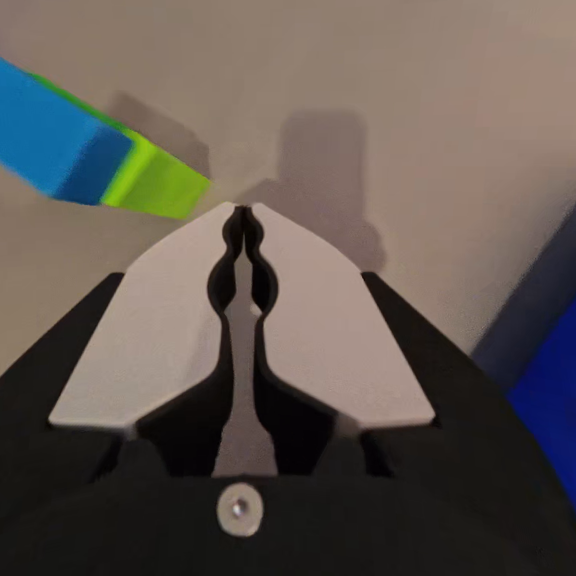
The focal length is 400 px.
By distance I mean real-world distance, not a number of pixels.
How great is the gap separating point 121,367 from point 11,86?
113 mm

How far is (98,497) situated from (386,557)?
36mm

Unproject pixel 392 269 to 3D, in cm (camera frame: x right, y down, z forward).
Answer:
(5.7, -1.2, 23.2)

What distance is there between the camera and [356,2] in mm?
219

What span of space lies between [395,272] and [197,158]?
5.32 inches

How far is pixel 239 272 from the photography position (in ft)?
0.79

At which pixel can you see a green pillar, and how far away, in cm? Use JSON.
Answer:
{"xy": [156, 181], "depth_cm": 16.8}

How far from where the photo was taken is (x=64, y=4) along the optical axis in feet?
0.76

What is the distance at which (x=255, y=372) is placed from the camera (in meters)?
0.08

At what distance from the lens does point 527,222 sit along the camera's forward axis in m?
0.22

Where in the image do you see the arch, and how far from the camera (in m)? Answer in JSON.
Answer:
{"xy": [17, 125], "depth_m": 0.120}

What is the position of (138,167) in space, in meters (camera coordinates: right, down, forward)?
(-0.060, -0.048, 0.148)

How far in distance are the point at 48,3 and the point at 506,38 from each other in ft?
0.95

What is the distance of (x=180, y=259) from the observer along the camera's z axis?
0.10 metres

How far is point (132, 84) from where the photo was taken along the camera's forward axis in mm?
234

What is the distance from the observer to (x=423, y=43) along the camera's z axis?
0.716 feet
